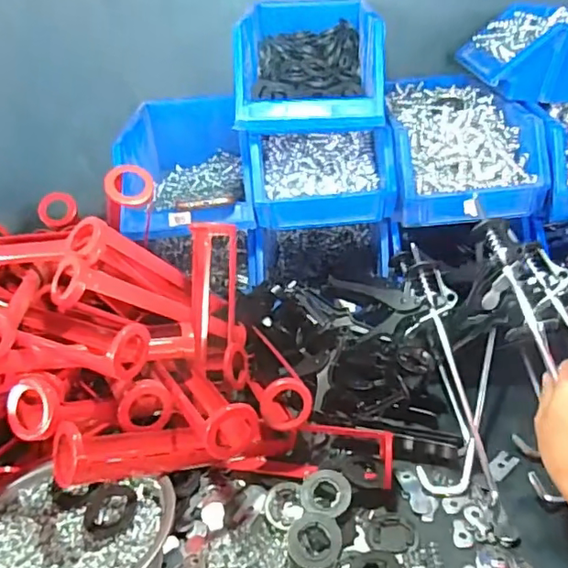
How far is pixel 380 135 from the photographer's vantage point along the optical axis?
781 mm

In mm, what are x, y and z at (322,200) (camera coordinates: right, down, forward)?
(53, -117, 773)

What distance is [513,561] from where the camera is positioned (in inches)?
19.33

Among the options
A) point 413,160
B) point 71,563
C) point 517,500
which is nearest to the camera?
point 71,563

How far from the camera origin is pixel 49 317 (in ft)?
1.98

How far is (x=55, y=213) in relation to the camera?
2.731ft

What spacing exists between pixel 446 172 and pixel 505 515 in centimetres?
45.5

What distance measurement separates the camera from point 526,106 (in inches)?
31.59

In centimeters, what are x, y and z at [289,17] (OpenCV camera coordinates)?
(0.9, -45.9, 94.5)

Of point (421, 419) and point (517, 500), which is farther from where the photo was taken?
point (421, 419)

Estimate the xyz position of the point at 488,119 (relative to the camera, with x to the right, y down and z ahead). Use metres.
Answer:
(0.309, -0.249, 0.831)

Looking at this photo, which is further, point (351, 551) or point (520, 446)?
point (520, 446)

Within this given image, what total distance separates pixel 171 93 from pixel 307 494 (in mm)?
836

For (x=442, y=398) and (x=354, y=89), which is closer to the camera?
(x=442, y=398)

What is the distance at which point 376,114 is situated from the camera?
70.4 centimetres

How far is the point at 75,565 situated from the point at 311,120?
564 mm

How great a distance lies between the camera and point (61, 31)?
1.03m

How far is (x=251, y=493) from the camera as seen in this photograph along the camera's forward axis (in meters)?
0.57

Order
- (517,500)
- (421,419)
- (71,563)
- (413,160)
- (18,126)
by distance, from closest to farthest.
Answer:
(71,563)
(517,500)
(421,419)
(413,160)
(18,126)

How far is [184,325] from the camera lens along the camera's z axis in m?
0.63

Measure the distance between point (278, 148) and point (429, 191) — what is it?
23.8 cm

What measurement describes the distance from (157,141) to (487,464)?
805 mm

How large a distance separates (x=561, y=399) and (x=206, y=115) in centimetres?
82.5
